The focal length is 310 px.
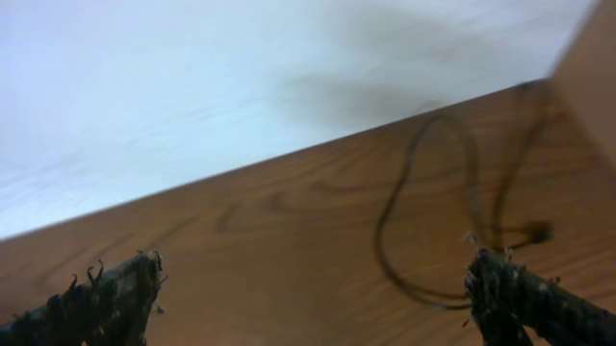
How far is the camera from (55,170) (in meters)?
0.443

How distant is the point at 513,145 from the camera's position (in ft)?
1.487

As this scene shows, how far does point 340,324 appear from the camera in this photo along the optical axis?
40.2 cm

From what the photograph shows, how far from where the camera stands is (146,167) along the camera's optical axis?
0.484 m

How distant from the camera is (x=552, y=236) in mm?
390

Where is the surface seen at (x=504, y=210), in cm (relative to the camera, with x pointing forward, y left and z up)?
(41.8, -26.9, -5.2)

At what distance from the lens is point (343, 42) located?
0.363 metres

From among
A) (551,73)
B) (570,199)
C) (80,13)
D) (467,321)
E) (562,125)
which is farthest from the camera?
(551,73)

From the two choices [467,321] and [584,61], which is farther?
[584,61]

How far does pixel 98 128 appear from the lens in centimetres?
39.2

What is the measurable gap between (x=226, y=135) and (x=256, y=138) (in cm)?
4.6

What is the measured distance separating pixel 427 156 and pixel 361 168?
0.102 metres

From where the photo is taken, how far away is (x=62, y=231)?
571 millimetres

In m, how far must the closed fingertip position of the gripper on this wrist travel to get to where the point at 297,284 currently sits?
0.364

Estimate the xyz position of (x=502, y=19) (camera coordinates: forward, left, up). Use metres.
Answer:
(0.383, -0.245, 0.188)

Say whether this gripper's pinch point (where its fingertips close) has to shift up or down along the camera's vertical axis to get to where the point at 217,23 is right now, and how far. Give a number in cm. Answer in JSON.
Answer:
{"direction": "up", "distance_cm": 18.2}

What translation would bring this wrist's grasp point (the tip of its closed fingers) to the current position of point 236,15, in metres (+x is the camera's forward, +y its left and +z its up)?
(0.213, 0.068, 0.189)

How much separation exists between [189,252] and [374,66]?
1.288ft

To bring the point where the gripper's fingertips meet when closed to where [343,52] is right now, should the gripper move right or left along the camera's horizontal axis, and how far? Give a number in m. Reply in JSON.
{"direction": "right", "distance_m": 0.046}

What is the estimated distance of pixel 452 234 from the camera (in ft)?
1.376

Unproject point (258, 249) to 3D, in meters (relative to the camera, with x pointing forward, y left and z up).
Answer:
(0.472, 0.070, -0.118)

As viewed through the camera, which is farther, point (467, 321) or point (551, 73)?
point (551, 73)

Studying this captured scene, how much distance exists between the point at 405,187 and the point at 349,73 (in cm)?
18.6

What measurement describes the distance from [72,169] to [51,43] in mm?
219

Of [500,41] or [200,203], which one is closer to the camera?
[500,41]

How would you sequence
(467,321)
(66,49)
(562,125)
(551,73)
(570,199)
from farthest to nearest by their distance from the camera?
1. (551,73)
2. (562,125)
3. (570,199)
4. (467,321)
5. (66,49)

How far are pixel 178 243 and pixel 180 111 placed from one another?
22.8 cm
